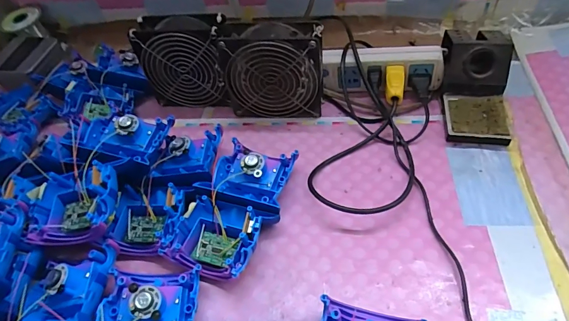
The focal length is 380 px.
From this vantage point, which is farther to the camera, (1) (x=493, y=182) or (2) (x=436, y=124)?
(2) (x=436, y=124)

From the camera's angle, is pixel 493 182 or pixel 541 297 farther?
pixel 493 182

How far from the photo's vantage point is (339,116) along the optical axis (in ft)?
1.646

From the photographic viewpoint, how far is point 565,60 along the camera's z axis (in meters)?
0.513

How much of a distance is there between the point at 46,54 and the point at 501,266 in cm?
69.4

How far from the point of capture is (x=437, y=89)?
0.501 metres

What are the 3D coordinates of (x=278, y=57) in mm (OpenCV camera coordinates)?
(-7, -120, 443)

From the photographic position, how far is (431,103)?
503 mm

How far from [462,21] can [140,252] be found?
574mm

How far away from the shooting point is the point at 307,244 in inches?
15.01

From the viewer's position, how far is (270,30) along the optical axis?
446 mm

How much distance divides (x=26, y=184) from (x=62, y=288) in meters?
0.144

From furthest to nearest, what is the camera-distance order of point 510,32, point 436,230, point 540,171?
1. point 510,32
2. point 540,171
3. point 436,230

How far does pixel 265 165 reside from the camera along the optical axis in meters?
0.416

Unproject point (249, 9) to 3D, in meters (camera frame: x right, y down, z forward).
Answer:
(-0.059, -0.252, 0.636)

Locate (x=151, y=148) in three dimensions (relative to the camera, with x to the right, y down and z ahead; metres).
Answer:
(-0.152, -0.014, 0.433)

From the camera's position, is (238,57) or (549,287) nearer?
(549,287)

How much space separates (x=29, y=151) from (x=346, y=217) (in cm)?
39.8

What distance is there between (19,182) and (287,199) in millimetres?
287

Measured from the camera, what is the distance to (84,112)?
1.702 ft

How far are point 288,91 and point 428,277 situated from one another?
0.265 meters

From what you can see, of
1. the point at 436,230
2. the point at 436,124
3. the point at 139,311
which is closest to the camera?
the point at 139,311

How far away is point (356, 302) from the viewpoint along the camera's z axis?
0.340 meters
